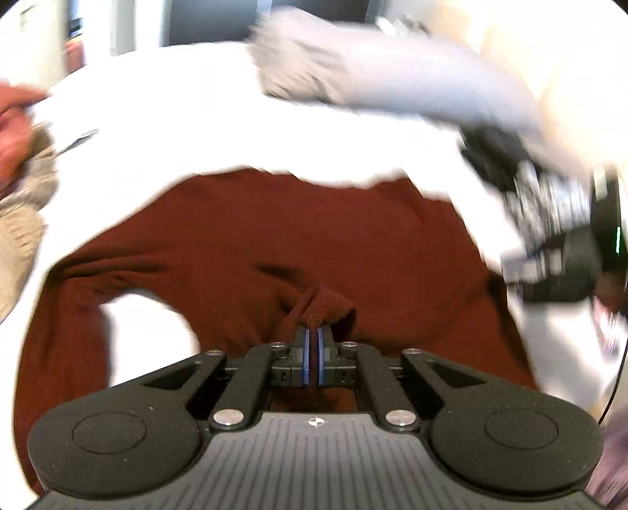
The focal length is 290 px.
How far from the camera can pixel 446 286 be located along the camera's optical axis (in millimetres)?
310

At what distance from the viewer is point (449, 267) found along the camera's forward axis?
0.330 m

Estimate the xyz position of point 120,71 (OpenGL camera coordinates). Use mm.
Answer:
(-730, 712, -731)

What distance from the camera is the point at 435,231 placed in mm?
364

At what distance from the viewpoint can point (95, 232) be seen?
27.7 centimetres

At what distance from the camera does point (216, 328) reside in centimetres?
23.2

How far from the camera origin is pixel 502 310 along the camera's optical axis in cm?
30.1

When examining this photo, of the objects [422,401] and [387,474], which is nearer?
[387,474]

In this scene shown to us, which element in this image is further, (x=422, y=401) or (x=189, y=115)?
(x=189, y=115)

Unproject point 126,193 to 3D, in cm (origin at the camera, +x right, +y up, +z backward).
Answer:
(-25.5, 9.4, -32.8)

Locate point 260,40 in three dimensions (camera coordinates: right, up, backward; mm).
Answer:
(-204, 816, -837)

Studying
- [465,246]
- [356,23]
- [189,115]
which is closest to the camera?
[465,246]

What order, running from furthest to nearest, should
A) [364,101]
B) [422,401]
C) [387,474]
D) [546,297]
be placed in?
[364,101] → [546,297] → [422,401] → [387,474]

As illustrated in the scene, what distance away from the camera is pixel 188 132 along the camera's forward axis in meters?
0.452

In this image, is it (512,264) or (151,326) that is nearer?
(151,326)

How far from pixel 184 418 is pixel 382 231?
0.324 m

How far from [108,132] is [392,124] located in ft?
2.056

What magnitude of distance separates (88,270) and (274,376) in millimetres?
252

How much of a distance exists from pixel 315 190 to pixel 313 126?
9.09 inches

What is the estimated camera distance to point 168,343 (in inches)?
8.84

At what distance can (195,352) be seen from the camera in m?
0.225

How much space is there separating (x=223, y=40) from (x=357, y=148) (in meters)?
2.142

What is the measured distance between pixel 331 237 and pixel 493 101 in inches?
31.57
